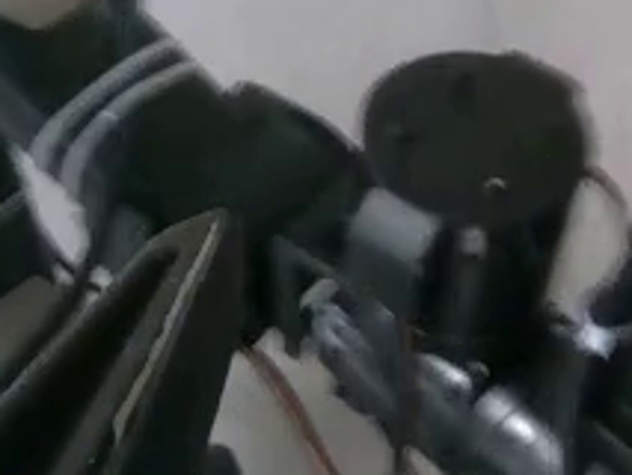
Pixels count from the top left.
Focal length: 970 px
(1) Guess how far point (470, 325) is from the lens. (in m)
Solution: About 0.263 m.
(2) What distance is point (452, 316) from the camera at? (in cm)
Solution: About 26.3 cm.
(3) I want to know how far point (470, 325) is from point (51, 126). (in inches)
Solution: About 5.7 in.
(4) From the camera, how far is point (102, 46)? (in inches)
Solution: About 13.0 in.
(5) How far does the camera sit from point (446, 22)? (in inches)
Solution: About 29.7 in.
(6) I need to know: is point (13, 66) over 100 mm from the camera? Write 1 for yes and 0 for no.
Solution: 1
